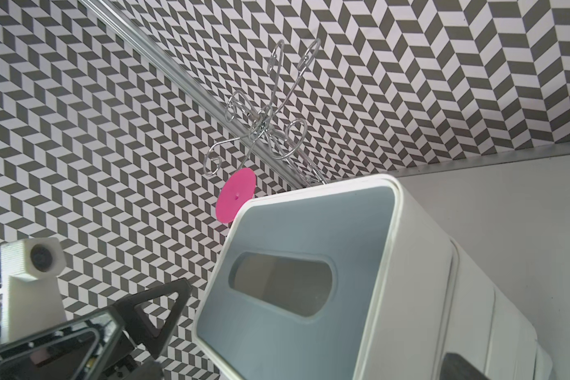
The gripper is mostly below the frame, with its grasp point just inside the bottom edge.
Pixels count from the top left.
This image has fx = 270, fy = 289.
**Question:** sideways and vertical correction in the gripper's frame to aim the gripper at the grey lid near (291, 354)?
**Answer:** right by 0.4 cm, then down by 4.5 cm

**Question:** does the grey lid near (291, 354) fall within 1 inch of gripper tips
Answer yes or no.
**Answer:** no

